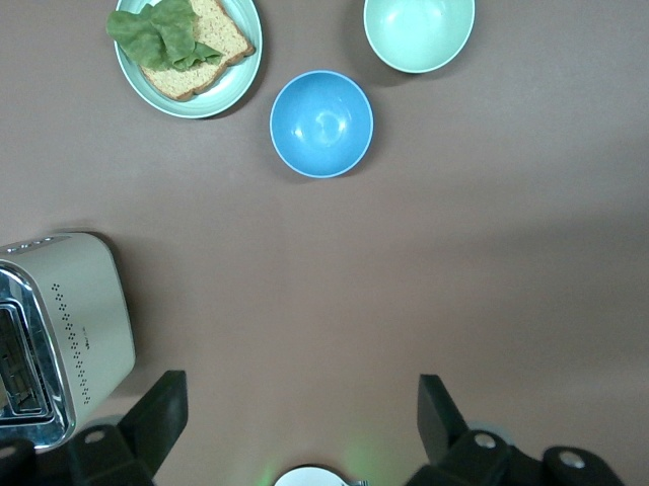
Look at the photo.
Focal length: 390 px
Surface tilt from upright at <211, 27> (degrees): 89 degrees
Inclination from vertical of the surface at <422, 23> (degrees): 84 degrees
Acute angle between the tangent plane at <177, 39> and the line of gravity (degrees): 78 degrees
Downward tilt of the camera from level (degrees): 77 degrees
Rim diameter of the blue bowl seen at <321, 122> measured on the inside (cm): 12 centimetres
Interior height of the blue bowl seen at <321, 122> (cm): 4 centimetres
